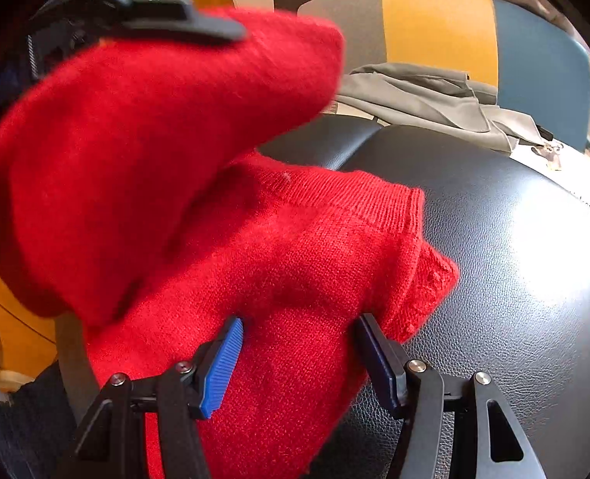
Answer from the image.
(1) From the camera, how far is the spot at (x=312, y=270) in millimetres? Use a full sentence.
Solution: The camera sees the spot at (x=312, y=270) at a depth of 118 mm.
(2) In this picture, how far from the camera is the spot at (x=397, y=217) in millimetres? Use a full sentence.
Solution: The distance from the camera to the spot at (x=397, y=217) is 136 mm.
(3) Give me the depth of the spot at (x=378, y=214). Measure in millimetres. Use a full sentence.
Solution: The distance between the lens and the spot at (x=378, y=214) is 138 mm.
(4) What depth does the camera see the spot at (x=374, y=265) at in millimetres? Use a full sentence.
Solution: The spot at (x=374, y=265) appears at a camera distance of 120 mm.
